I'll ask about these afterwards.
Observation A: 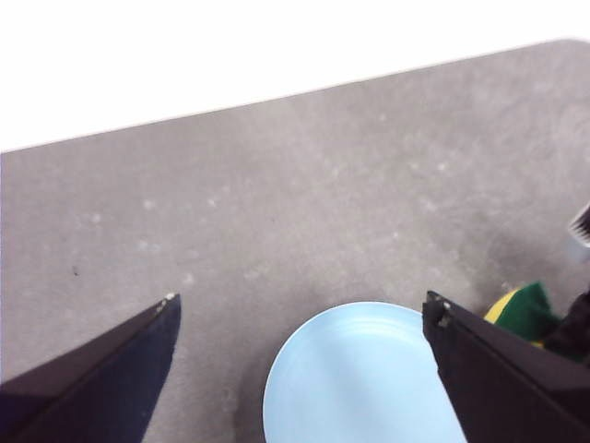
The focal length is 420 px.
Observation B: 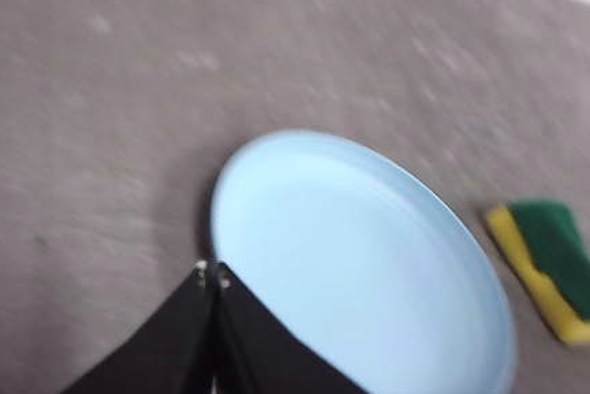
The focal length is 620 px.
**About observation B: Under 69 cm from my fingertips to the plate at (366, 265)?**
yep

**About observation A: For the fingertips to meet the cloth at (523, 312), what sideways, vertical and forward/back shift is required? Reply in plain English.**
Estimate: 19.8 cm right, 13.5 cm down and 20.9 cm forward.

